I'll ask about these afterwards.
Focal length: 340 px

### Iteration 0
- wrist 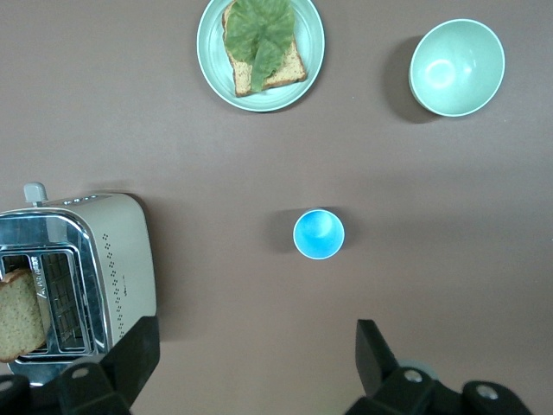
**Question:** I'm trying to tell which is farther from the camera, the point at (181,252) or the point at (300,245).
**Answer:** the point at (181,252)


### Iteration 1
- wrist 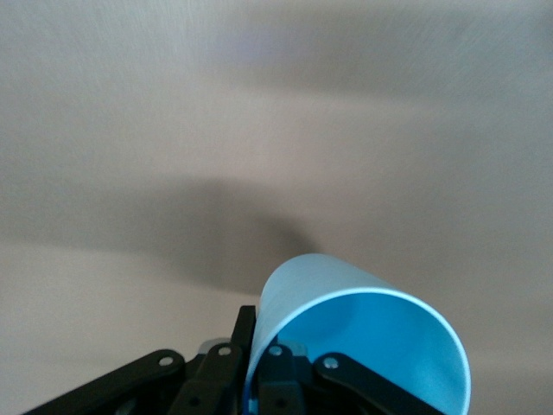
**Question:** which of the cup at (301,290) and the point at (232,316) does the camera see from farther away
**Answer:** the point at (232,316)

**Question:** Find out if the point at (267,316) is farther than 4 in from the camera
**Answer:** yes


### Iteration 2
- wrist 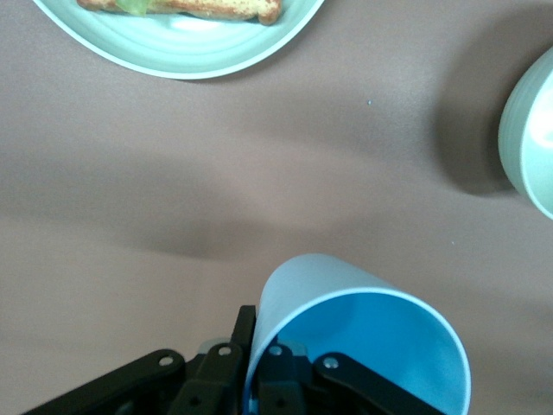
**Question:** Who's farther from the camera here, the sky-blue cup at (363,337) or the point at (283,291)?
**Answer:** the sky-blue cup at (363,337)

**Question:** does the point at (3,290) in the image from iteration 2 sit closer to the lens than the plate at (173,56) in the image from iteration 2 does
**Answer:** no


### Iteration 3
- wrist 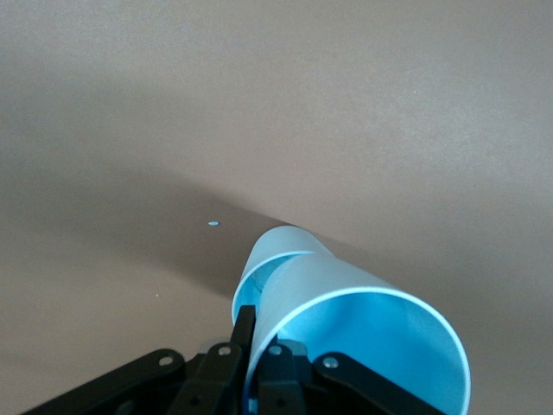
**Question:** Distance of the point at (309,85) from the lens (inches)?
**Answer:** 9.2 in


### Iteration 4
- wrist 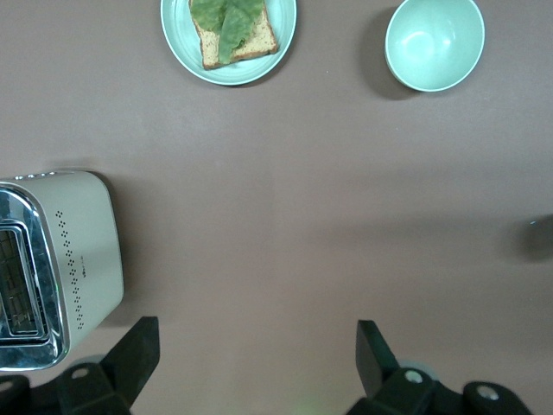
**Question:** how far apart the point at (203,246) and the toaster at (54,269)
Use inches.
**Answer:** 8.9 in

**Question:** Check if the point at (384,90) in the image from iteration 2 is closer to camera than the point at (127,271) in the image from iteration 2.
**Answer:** yes

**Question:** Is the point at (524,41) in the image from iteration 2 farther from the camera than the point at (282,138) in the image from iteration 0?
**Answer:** no

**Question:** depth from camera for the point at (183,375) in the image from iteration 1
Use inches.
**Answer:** 4.3 in

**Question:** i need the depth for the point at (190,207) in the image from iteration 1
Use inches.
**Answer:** 7.8 in

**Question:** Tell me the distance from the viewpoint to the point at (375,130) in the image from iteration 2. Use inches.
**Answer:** 9.7 in

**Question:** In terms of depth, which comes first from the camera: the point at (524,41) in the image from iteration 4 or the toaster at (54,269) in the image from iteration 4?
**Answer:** the toaster at (54,269) in the image from iteration 4

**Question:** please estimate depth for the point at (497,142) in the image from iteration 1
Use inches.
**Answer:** 6.9 in

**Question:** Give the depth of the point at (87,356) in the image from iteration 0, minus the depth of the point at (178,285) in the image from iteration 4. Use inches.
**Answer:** -5.6 in

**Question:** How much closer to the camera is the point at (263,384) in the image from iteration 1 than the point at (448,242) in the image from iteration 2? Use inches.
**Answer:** 7.6 in

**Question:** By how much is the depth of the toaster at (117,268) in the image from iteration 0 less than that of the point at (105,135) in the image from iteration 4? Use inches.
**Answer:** 2.9 in

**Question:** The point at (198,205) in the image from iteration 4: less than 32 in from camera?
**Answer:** yes

